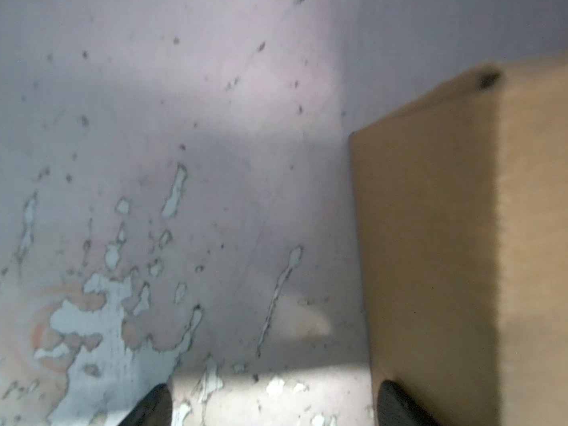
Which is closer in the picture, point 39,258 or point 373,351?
point 39,258

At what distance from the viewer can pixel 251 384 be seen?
99mm

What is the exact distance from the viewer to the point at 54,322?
84 mm

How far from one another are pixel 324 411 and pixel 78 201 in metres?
0.116

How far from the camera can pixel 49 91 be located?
78 millimetres

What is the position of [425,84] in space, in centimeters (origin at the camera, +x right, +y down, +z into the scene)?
(4.8, -4.0, 9.8)

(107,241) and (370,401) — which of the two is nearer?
(107,241)

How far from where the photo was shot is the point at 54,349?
0.084m

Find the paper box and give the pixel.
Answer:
(522, 267)

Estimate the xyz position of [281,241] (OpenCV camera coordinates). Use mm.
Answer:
(-1, 10, 95)

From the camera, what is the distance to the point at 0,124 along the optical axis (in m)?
0.076

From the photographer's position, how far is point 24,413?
0.277ft

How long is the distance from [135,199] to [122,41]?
4.2cm

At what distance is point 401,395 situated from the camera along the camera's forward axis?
80 mm

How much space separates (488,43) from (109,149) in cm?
12.9

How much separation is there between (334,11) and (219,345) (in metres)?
0.111

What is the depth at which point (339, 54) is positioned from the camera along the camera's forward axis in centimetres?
9.1
